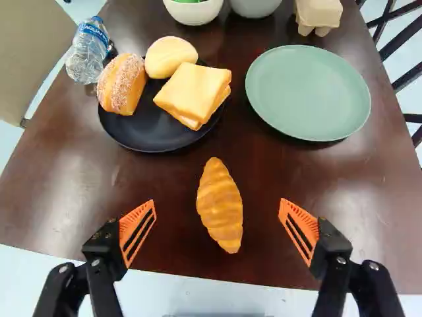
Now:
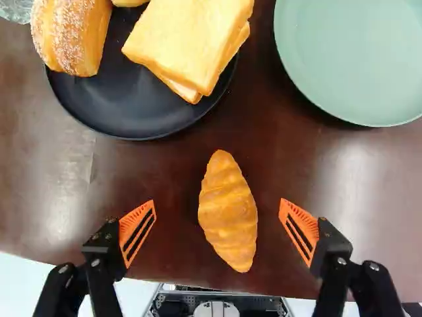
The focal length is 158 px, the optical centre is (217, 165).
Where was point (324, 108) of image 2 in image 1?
[284, 132]
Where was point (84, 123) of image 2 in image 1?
[119, 142]
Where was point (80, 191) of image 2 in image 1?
[105, 192]
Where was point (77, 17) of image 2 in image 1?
[128, 81]
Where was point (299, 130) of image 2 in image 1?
[269, 147]
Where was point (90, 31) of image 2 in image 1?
[133, 90]
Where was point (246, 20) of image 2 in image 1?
[227, 84]
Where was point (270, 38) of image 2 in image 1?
[245, 95]
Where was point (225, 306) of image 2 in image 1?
out of view
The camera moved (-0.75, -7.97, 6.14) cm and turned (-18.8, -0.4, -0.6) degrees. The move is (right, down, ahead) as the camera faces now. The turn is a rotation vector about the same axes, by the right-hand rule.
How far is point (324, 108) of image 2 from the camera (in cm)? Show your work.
Match in image 1: (284, 132)
Lens distortion: small
With the camera's turn undone = (284, 132) rotated by (18.8, 0.4, 0.6) degrees = (295, 72)
Parallax in y = 72 − 108 = -36 px
Pixels from centre = 72 − 165 = -93 px
Depth = (focal length × move down − pixels from centre × move ahead) / parallax = (158 × (-7.97) − (-93) × 6.14) / (-36) = (-1259.26 − (-571.02)) / (-36) = -688.24 / (-36) = 19.1 cm
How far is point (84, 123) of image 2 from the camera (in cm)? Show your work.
Match in image 1: (119, 142)
Lens distortion: small
With the camera's turn undone = (119, 142) rotated by (18.8, 0.4, 0.6) degrees = (110, 83)
Parallax in y = 83 − 123 = -40 px
Pixels from centre = 83 − 165 = -82 px
Depth = (focal length × move down − pixels from centre × move ahead) / parallax = (158 × (-7.97) − (-82) × 6.14) / (-40) = (-1259.26 − (-503.48)) / (-40) = -755.78 / (-40) = 18.9 cm
